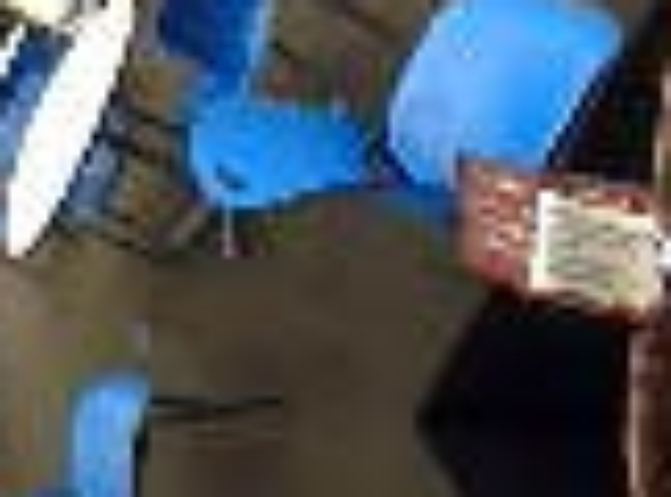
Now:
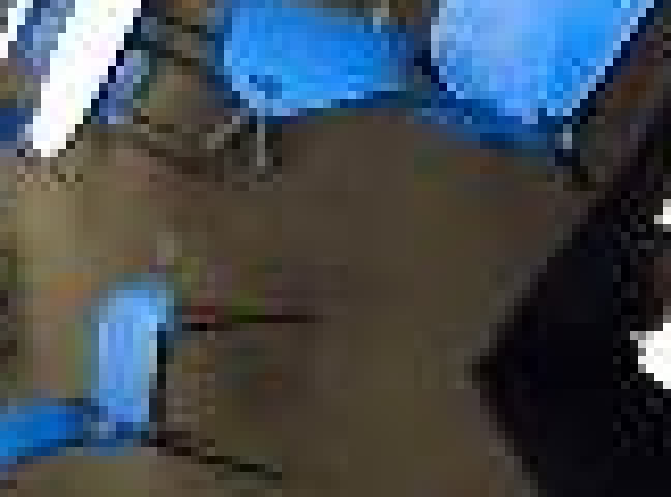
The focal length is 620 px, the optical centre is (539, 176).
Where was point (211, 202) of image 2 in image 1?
[181, 295]
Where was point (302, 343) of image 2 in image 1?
[279, 430]
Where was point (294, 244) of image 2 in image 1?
[264, 332]
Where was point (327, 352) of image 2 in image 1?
[303, 437]
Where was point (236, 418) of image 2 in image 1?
out of view
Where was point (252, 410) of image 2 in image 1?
out of view
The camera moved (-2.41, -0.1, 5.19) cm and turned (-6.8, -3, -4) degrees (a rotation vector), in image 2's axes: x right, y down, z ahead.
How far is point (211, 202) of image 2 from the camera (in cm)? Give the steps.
In image 1: (181, 295)
Lens distortion: too large to triangulate
Depth by eye ~ 247.5 cm
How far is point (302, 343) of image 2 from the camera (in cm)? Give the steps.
In image 1: (279, 430)
Lens distortion: too large to triangulate
Depth by eye ~ 188.7 cm
